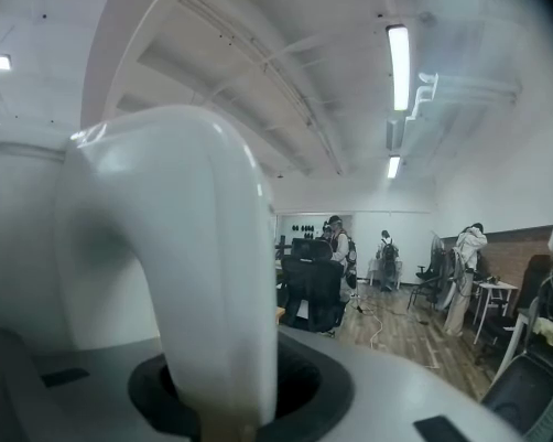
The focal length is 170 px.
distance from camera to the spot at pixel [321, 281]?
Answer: 127.8 cm
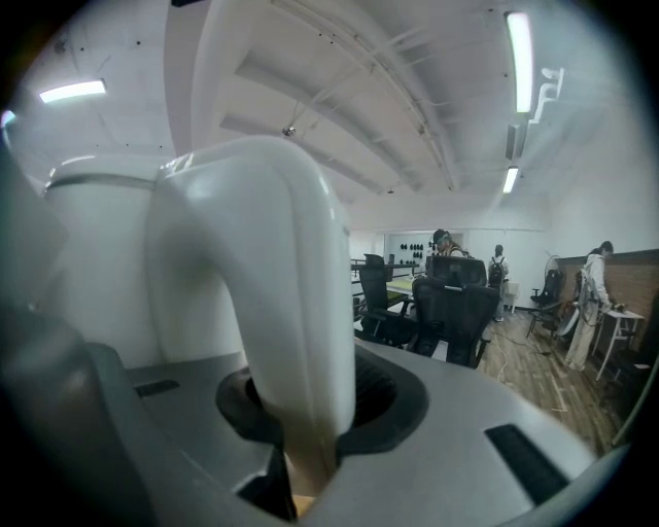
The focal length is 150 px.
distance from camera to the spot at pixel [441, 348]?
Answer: 76.8 cm
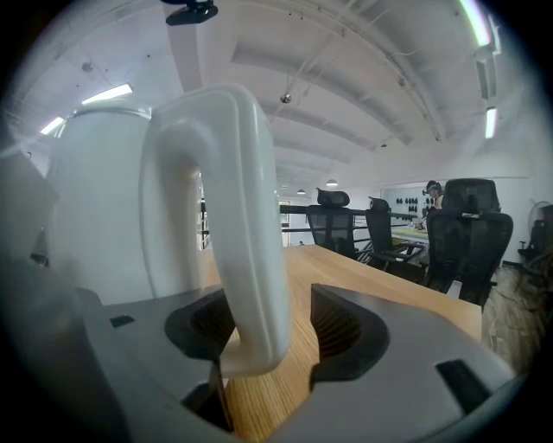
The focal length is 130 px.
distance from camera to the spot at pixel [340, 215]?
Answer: 109.9 cm
